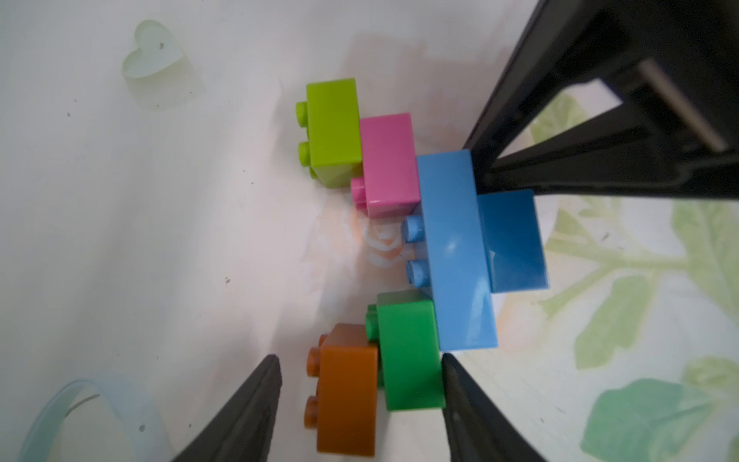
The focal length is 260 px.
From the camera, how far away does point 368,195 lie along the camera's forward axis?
0.102 metres

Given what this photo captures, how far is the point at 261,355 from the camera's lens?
0.125m

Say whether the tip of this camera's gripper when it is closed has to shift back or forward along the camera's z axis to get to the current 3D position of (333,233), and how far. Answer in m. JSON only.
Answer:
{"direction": "forward", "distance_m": 0.035}

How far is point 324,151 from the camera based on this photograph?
104 mm

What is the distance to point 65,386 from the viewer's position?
129 mm

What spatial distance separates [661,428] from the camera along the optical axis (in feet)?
0.362

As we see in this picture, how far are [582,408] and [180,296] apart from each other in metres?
0.194

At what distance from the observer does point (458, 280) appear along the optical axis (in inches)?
3.63

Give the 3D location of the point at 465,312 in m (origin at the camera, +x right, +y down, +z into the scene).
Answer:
(0.036, 0.029, 0.091)

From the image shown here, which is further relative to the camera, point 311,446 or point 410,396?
point 311,446

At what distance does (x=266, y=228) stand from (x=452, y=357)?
10.0 cm

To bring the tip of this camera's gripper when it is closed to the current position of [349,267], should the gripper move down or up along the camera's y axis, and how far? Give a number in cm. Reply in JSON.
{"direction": "up", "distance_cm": 3.0}

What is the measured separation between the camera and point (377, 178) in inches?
4.01

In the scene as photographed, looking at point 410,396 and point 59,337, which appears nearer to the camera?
point 410,396

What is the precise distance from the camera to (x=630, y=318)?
11.6cm

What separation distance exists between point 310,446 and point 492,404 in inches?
3.54

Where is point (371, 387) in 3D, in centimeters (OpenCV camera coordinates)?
(0.3, 5.3, 9.0)

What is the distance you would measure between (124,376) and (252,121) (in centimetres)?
13.6

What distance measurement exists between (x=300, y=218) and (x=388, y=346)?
7.2 cm

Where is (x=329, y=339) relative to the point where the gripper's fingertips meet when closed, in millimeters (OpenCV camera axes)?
(-12, -8, 5)

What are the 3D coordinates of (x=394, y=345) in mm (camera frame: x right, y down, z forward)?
(12, 41, 92)

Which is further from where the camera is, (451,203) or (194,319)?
(194,319)

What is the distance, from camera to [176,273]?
0.133 metres

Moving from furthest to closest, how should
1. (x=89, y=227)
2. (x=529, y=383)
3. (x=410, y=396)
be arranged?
(x=89, y=227), (x=529, y=383), (x=410, y=396)

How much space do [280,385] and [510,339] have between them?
10.1cm

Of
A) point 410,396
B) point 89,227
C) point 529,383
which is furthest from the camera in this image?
point 89,227

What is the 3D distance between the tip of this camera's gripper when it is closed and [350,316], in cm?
3.1
